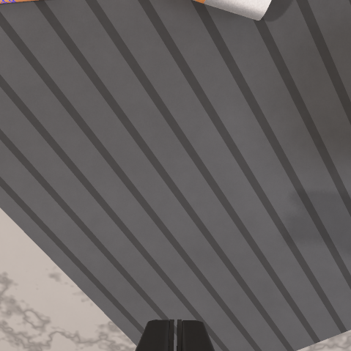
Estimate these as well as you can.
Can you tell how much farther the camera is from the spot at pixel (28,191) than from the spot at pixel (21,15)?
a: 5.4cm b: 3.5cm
a
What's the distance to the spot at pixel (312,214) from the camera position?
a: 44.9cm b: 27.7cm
b
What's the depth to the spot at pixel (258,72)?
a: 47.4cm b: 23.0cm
b
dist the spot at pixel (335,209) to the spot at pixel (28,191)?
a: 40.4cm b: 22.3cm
b
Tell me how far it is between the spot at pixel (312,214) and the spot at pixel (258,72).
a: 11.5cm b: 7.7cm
a
